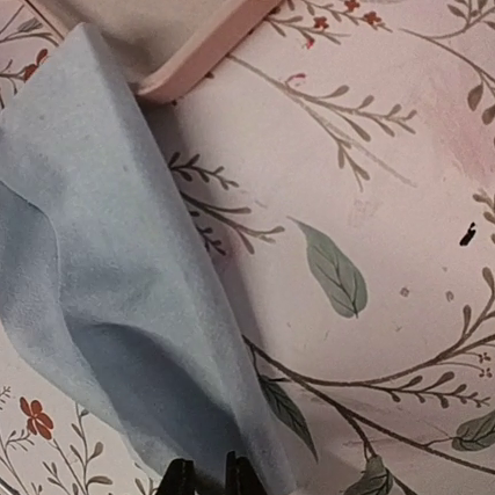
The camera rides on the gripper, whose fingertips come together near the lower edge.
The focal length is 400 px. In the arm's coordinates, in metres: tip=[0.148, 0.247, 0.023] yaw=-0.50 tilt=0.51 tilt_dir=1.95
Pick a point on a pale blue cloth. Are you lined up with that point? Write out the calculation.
Pale blue cloth: at (110, 299)
Going straight down, the gripper lands at: (230, 443)
Offset right in the picture ~ -0.032 m
Offset up in the picture ~ 0.043 m
Picture right, in the arm's axes = (cos(yaw), sin(yaw)) = (cos(-0.50), sin(-0.50)) = (0.878, -0.479)
Picture up, in the arm's axes = (-sin(yaw), cos(yaw)) = (0.479, 0.878)
Move = offset right * picture right + offset up * picture up = -0.032 * (0.878, -0.479) + 0.043 * (0.479, 0.878) = (-0.007, 0.053) m
Target = tip + move = (0.148, 0.247) + (-0.007, 0.053) = (0.141, 0.300) m
Distance to move = sqrt((-0.007)**2 + 0.053**2) = 0.053 m
Lined up (within 0.02 m)? 0.053 >= 0.02, so no
